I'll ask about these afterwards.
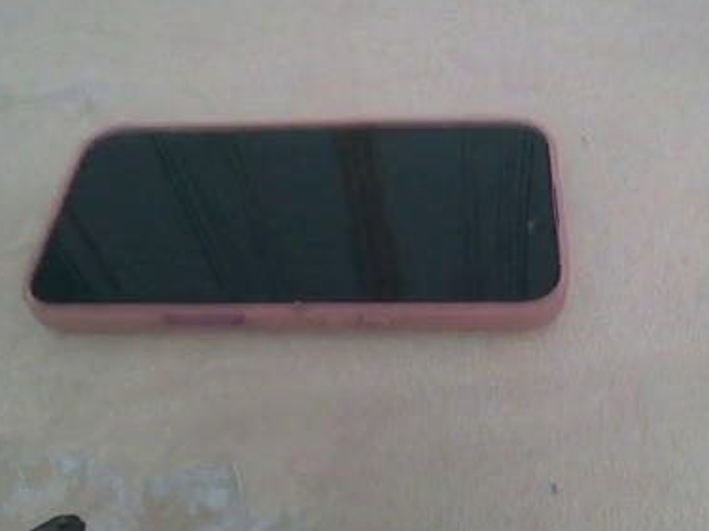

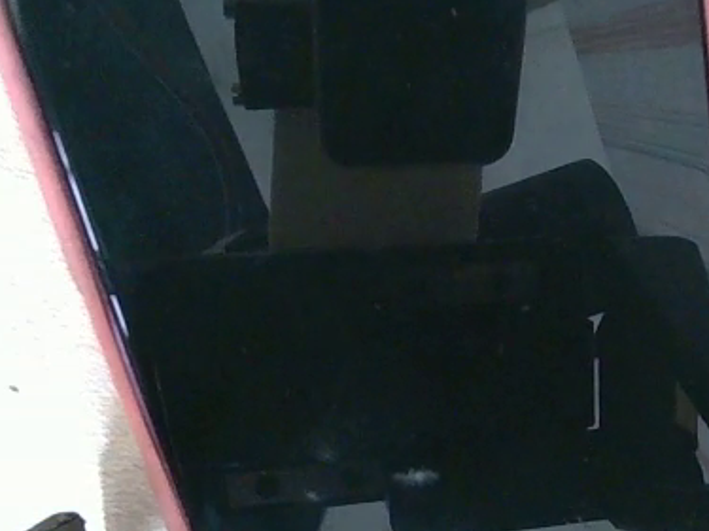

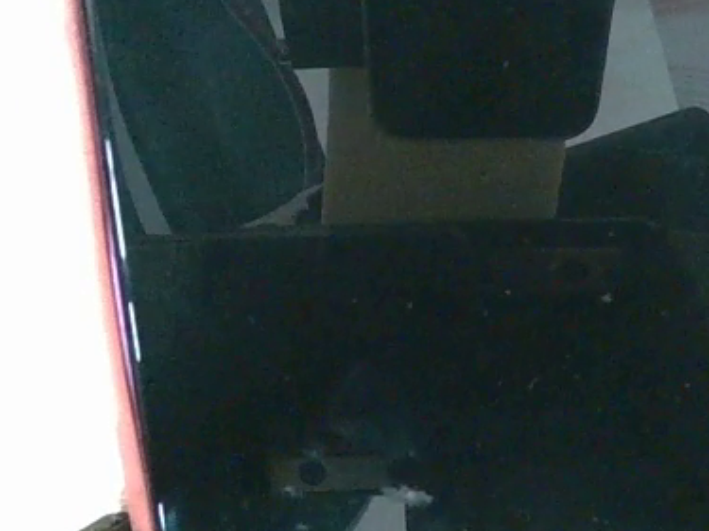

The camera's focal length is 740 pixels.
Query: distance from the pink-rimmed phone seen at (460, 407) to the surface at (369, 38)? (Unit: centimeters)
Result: 4.3
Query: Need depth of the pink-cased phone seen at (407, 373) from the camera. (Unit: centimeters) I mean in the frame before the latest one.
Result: 9.0
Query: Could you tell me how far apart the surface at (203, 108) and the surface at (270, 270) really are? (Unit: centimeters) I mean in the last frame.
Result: 1.9
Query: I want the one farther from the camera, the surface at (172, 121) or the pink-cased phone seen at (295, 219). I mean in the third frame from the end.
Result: surface at (172, 121)
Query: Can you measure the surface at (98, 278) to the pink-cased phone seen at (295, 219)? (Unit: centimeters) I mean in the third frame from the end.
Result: 5.6
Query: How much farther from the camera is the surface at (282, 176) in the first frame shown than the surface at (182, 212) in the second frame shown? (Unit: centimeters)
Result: 13.9
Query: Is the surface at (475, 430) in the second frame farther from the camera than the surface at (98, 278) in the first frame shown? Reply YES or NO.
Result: NO
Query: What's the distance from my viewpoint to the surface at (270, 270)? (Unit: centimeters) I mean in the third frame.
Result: 8.4
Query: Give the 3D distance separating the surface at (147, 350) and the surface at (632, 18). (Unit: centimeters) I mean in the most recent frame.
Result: 6.5
